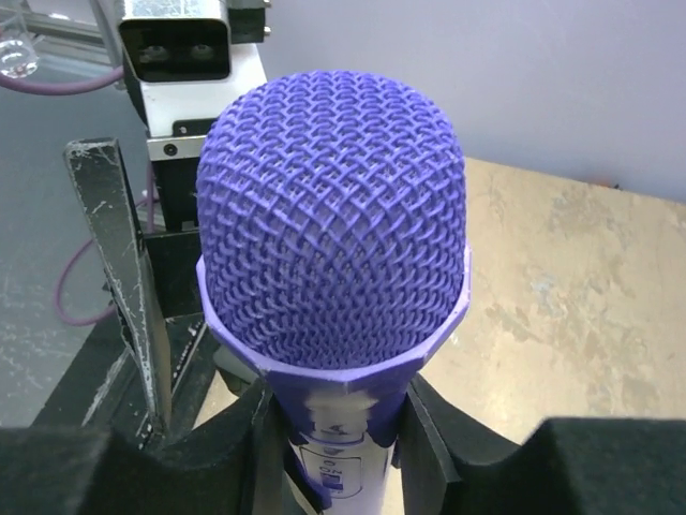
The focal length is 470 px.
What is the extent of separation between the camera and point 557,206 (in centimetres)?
68.8

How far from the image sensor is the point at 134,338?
19.2 cm

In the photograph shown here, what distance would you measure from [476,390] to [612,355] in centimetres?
18.1

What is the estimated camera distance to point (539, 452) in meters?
0.040

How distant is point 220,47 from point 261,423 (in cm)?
16.3

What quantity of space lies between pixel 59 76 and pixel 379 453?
35.48 inches

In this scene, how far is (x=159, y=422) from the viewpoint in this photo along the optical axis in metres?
0.186

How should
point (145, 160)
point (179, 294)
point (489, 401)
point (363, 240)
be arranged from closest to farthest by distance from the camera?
1. point (363, 240)
2. point (179, 294)
3. point (489, 401)
4. point (145, 160)

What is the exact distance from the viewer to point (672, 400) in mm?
516

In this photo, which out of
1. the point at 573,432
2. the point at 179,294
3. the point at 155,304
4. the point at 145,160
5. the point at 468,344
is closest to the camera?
the point at 573,432

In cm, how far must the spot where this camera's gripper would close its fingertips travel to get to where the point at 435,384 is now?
39.5

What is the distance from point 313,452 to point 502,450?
0.052 metres

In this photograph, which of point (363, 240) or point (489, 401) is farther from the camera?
point (489, 401)

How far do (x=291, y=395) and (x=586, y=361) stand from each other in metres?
0.551

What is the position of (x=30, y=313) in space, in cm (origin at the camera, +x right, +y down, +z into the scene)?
(-35.3, 6.4, 52.6)

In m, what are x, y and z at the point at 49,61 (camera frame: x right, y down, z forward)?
(-0.508, -0.339, 0.810)

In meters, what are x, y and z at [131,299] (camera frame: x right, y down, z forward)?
(-0.088, 0.018, 0.194)

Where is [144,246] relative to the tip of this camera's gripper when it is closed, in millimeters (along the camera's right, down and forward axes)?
(-91, -43, 67)

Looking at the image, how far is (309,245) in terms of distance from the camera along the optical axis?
0.064 m

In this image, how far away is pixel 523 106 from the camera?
680 mm

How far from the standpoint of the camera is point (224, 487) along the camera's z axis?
0.062 metres

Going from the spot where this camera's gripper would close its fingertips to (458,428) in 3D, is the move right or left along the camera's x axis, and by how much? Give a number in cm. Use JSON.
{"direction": "right", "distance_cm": 2.1}

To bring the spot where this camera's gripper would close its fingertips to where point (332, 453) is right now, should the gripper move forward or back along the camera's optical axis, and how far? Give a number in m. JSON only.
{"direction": "back", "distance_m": 0.037}

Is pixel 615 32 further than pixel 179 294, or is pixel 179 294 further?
pixel 615 32

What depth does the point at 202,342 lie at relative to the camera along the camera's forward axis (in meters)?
0.532

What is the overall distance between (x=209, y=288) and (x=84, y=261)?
577 mm

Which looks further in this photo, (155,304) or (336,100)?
(155,304)
